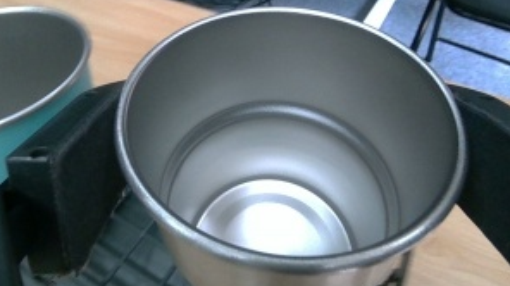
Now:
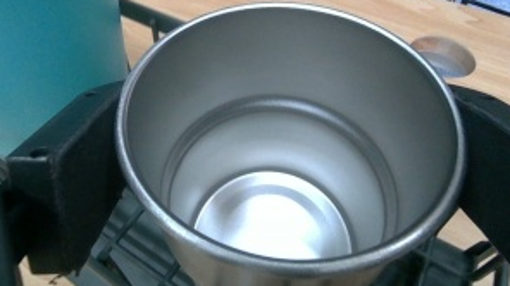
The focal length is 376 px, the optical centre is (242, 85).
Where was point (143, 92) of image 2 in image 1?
on the gripper
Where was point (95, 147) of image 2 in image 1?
on the gripper
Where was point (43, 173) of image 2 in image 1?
on the gripper
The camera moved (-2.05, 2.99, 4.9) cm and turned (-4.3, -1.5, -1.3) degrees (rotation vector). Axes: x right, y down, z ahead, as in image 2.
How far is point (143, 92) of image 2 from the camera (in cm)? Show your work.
Match in image 1: it moves with the camera, so can't triangulate
Estimated depth ≈ 9.0 cm
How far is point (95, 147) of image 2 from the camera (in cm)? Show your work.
Match in image 1: it moves with the camera, so can't triangulate
Estimated depth ≈ 7.3 cm
